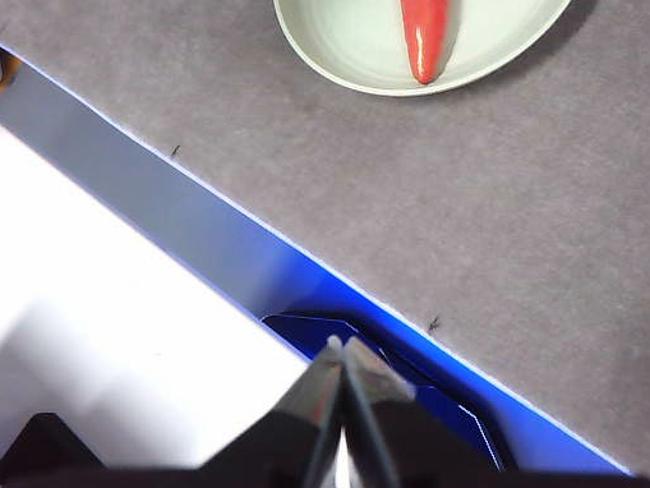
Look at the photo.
Q: Tell me the distance between the camera and the spot at (577, 4). A rough figure will do.
A: The spot at (577, 4) is at a depth of 34 centimeters.
Q: Give me the depth of the spot at (443, 417). A rough figure will do.
A: Looking through the camera, the spot at (443, 417) is about 91 centimeters away.
Q: Say which is more distant from the camera: the spot at (521, 115) or the spot at (216, 468).
A: Between the spot at (521, 115) and the spot at (216, 468), the one lying at greater depth is the spot at (521, 115).
Q: what is distance of the spot at (381, 440) to the camera
A rough figure will do.
A: The spot at (381, 440) is at a depth of 9 centimeters.
Q: Estimate depth: the spot at (258, 0). A rough figure will do.
A: The spot at (258, 0) sits 42 centimeters from the camera.
Q: How much distance separates the camera from the spot at (24, 274)? A rough figure will do.
A: The estimated depth of the spot at (24, 274) from the camera is 43 centimeters.
Q: Next, the distance between the spot at (216, 468) and the spot at (443, 417). A rough figure will do.
A: The spot at (216, 468) and the spot at (443, 417) sit about 89 centimeters from each other.
Q: Let me check the distance from the spot at (381, 440) to the spot at (521, 115). A rough figure will do.
A: The 3D distance between the spot at (381, 440) and the spot at (521, 115) comes to 29 centimeters.
